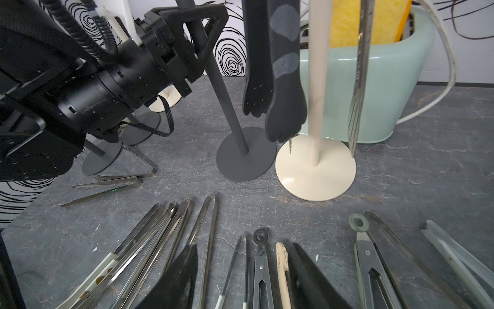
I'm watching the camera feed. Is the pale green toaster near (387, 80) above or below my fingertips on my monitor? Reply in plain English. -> In the image, the pale green toaster near (387, 80) is above the fingertips.
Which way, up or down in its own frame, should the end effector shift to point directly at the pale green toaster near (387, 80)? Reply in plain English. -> Shift up.
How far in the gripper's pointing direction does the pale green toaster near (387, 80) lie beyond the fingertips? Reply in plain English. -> 0.18 meters ahead.
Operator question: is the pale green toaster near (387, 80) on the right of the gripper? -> Yes
